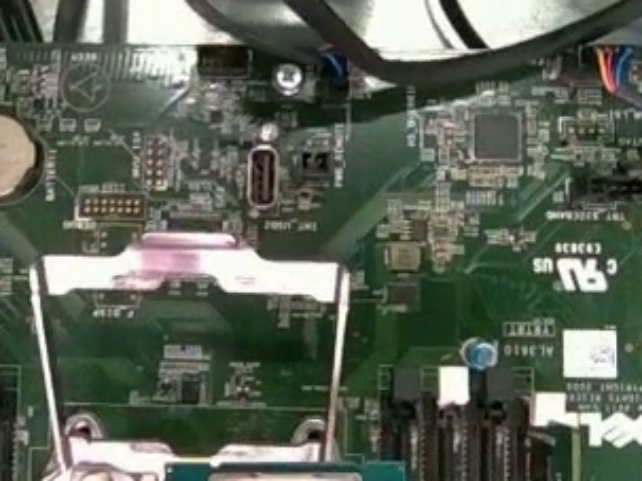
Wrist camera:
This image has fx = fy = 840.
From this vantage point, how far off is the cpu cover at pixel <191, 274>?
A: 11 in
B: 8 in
B: 8 in
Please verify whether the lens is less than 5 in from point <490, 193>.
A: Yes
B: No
B: No
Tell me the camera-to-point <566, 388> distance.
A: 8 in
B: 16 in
A: 8 in
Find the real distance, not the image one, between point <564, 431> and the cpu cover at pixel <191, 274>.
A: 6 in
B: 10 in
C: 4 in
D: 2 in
C: 4 in
